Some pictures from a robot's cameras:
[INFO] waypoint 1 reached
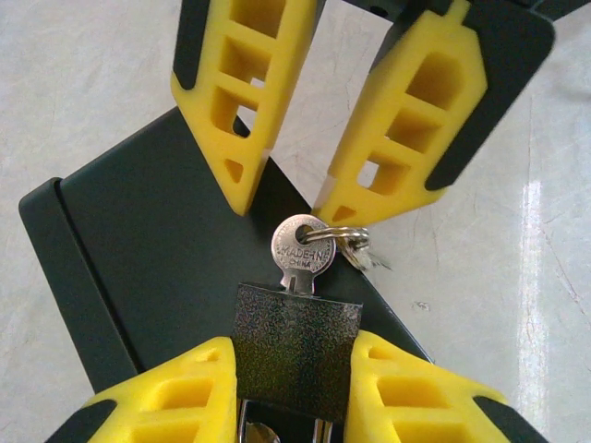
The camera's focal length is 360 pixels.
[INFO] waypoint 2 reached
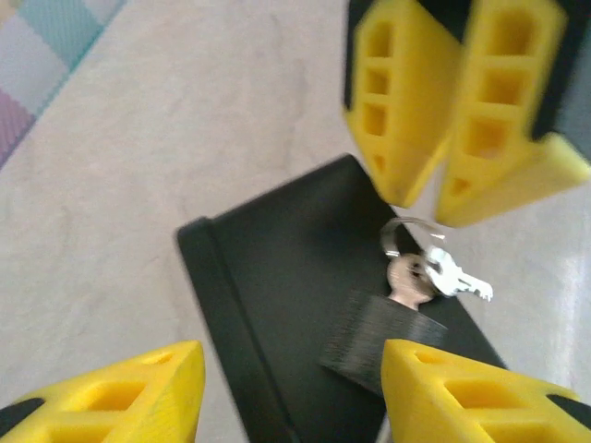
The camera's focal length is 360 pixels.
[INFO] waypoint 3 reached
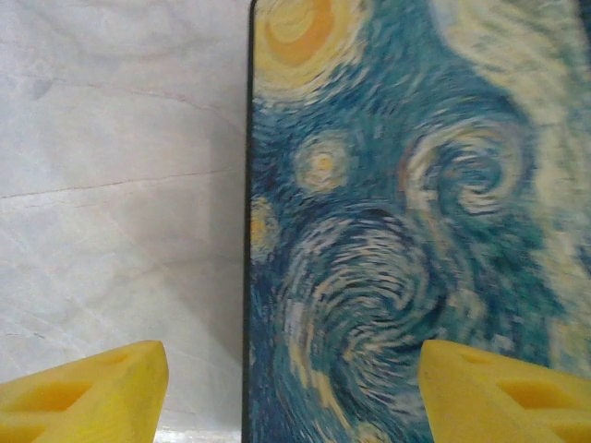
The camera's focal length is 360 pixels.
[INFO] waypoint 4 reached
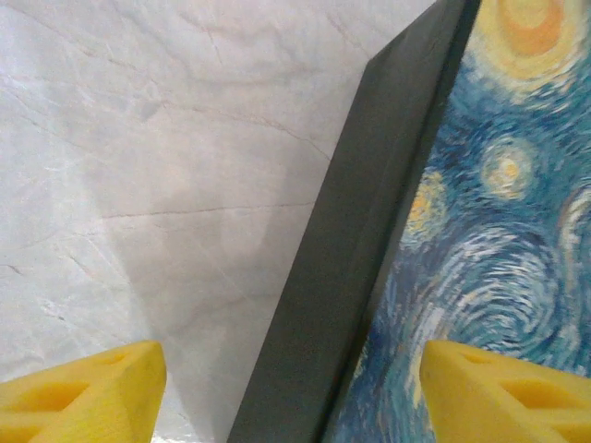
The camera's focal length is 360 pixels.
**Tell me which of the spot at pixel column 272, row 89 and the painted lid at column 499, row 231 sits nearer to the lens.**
the painted lid at column 499, row 231

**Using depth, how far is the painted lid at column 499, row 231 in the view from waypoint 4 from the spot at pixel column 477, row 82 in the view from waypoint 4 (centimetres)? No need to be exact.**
about 5cm

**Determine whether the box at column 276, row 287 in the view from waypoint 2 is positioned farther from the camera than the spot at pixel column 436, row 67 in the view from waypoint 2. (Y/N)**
Y

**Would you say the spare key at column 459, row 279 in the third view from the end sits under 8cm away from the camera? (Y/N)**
N

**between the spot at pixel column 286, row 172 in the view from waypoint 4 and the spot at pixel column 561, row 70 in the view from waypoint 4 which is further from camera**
the spot at pixel column 286, row 172 in the view from waypoint 4

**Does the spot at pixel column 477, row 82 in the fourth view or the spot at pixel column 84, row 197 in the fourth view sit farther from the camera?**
the spot at pixel column 84, row 197 in the fourth view

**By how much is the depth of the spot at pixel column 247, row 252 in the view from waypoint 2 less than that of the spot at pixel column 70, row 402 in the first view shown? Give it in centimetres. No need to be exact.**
14cm

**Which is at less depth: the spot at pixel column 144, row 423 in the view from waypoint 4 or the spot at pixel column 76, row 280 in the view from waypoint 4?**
the spot at pixel column 144, row 423 in the view from waypoint 4

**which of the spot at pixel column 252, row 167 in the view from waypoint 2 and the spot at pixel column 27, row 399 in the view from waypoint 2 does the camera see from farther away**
the spot at pixel column 252, row 167 in the view from waypoint 2

